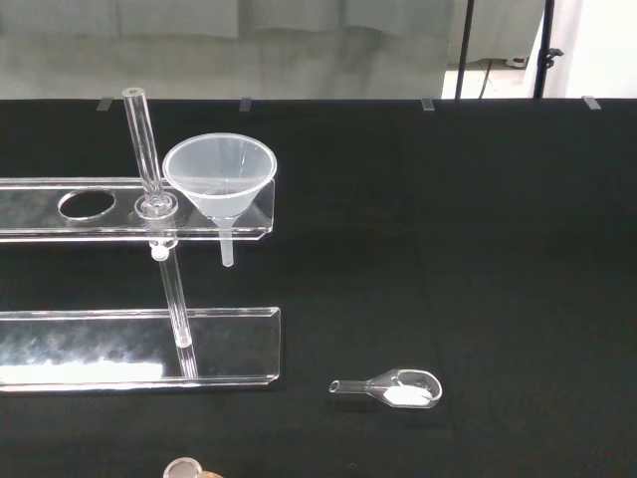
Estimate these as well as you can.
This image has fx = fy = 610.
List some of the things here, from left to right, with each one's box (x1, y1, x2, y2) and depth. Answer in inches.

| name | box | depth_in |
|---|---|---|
| clear acrylic rack | [0, 88, 281, 392] | 24.9 |
| clear glass tube | [122, 88, 163, 206] | 18.2 |
| clear glass tube | [158, 249, 192, 348] | 22.9 |
| white plastic funnel | [163, 133, 277, 267] | 20.2 |
| clear glass scoop | [329, 369, 442, 408] | 23.1 |

